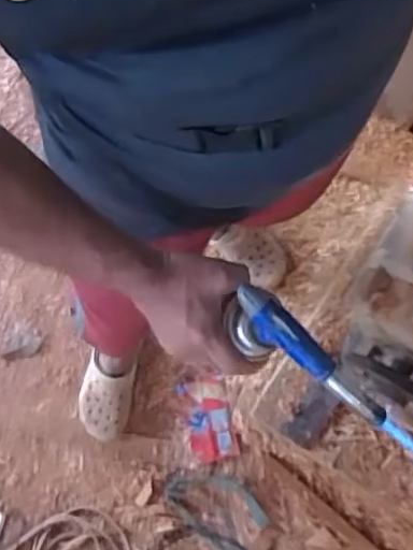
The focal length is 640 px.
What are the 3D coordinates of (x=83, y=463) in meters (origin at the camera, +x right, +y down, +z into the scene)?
(-0.266, 0.403, 1.381)

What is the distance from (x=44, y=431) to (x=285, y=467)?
51.8 cm

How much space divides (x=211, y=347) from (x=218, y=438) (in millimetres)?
851

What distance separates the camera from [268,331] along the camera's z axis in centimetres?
54.9

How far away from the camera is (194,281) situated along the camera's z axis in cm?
56.1

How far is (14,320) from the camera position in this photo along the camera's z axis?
4.636ft

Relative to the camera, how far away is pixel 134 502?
1.360 meters

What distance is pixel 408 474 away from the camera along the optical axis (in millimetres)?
1280

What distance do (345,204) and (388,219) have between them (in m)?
0.143

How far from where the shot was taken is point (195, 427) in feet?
4.549

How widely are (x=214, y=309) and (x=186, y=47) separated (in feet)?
0.979

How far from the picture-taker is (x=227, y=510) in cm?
135.9

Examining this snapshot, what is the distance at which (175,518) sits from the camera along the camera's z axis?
1.355 m

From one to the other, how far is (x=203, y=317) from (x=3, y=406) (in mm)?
961

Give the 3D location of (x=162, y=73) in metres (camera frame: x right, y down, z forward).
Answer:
(-0.024, -0.111, 0.342)

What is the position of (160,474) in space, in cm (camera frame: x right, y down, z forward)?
(-9.9, 41.9, 137.0)

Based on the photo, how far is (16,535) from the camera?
1.349 metres

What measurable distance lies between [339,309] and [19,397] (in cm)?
71.0
